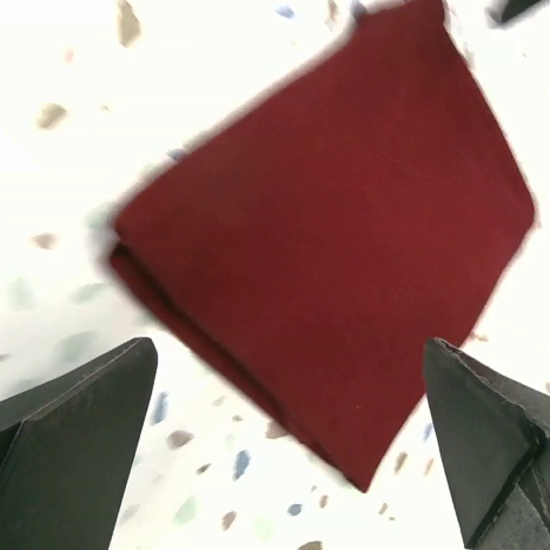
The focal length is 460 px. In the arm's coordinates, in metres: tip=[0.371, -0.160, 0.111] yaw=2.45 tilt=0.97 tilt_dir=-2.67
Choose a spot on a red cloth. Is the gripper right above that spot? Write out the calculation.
Red cloth: pixel (345, 229)
Where the gripper would land: (201, 323)
Offset right in the picture ≈ 0.092 m
Offset up in the picture ≈ 0.053 m
Picture right, in the arm's axes = (cos(yaw), sin(yaw)) = (cos(2.45), sin(2.45)) = (-0.770, 0.638)
Picture up, in the arm's axes = (-sin(yaw), cos(yaw)) = (-0.638, -0.770)
Move = offset right × picture right + offset up × picture up = 0.092 × (-0.770, 0.638) + 0.053 × (-0.638, -0.770) = (-0.105, 0.018) m
New position = tip + move = (0.371, -0.160) + (-0.105, 0.018) = (0.266, -0.142) m
Length of the move = √((-0.105)² + 0.018²) = 0.107 m
Lined up (within 0.02 m)? 0.107 ≥ 0.02, so no
